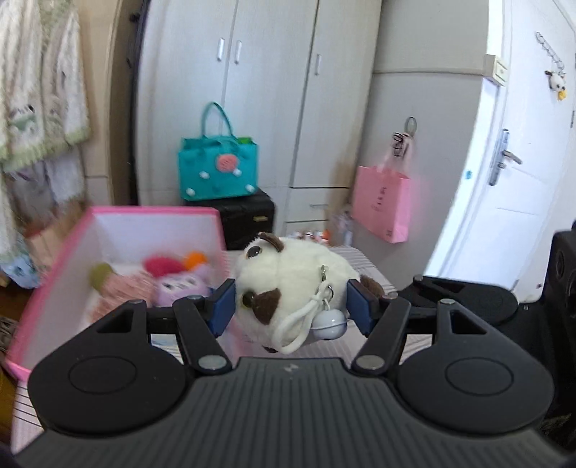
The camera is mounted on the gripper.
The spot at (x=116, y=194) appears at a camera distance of 111.2 centimeters.
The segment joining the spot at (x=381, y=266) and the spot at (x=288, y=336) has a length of 112.4 centimeters.
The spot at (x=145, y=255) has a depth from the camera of 38.5 centimeters.
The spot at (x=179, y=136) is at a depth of 98.4 centimeters.
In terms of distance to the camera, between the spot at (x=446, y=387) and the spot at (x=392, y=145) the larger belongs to the spot at (x=392, y=145).
